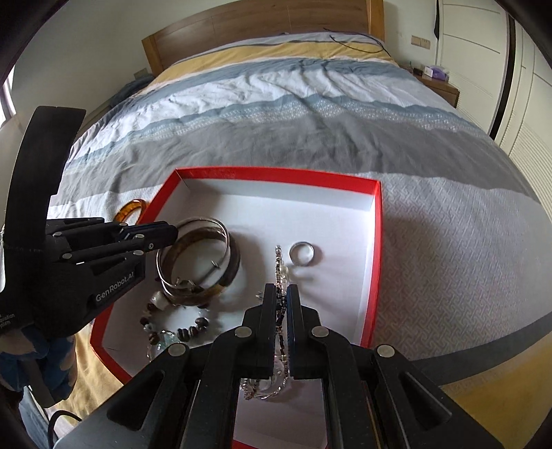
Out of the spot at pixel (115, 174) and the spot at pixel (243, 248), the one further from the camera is the spot at pixel (115, 174).
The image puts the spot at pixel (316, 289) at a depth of 15cm.
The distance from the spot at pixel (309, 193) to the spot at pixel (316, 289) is 8cm.
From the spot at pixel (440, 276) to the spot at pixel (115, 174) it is 50cm.
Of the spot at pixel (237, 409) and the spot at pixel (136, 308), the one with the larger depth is the spot at pixel (136, 308).
